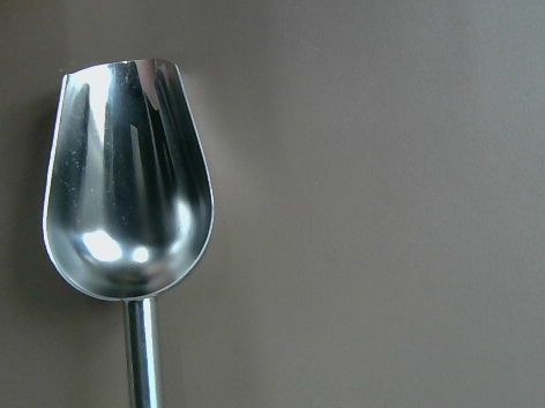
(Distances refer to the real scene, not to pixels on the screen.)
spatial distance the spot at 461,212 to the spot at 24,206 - 0.273 metres.
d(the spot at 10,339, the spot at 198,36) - 0.226 metres.
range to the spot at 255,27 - 0.329 metres.
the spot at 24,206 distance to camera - 0.344 metres.
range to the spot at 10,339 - 0.348 metres.
